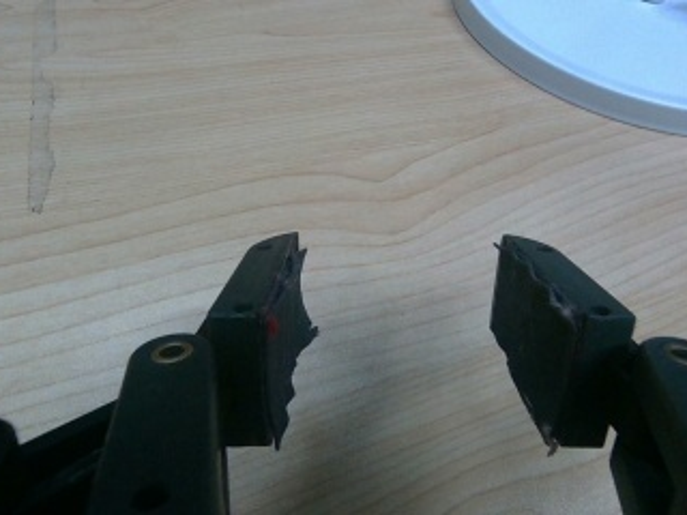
Query: Camera-to-pixel (475, 271) range?
Result: 15.7 centimeters.
Query: Distance from camera: which is greater, pixel (387, 348) or pixel (295, 114)?
Result: Pixel (295, 114).
Query: Report the depth value at pixel (576, 136).
Result: 19.6 centimeters.
Query: Given 4.4 centimeters, is pixel (610, 340) nearer the camera than that? (yes/no)
Result: No.
Query: What's the depth to pixel (224, 357)?
Result: 7.5 centimeters.
Query: Tell me if pixel (580, 284) is beyond 10 centimeters from the camera. (yes/no)
Result: No.
